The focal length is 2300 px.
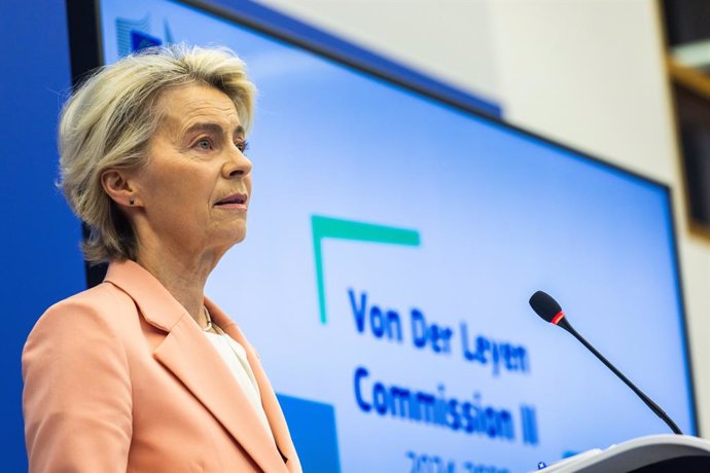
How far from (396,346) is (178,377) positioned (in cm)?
237

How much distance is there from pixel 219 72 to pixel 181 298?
1.43 ft

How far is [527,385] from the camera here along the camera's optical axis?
21.3 feet

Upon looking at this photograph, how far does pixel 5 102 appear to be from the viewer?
4.43m

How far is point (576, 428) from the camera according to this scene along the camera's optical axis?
6.78 metres

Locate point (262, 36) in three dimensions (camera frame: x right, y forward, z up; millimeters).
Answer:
(-211, 5272, 458)

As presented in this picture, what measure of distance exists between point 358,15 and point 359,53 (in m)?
0.24

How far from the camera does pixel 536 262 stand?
6756mm

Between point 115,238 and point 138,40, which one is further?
point 138,40

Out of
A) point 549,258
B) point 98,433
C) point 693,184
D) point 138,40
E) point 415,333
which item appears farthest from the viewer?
point 693,184

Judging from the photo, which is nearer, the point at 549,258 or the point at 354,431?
the point at 354,431

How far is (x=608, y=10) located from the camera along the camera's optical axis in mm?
10229

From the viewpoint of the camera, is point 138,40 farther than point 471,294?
No

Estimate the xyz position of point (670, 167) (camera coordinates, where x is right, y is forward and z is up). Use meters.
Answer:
(1.49, 10.87, 0.33)

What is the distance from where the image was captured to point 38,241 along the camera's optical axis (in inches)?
175

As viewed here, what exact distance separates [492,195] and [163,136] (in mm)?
2943

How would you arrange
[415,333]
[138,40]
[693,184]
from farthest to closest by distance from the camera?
[693,184] > [415,333] > [138,40]

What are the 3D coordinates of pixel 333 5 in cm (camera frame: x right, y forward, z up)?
(-7, 715, 72)

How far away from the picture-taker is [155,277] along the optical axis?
3645 mm

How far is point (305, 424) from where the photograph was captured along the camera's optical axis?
503cm

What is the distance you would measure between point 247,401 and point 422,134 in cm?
277

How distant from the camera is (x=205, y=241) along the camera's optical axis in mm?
3634

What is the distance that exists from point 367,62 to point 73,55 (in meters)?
2.86
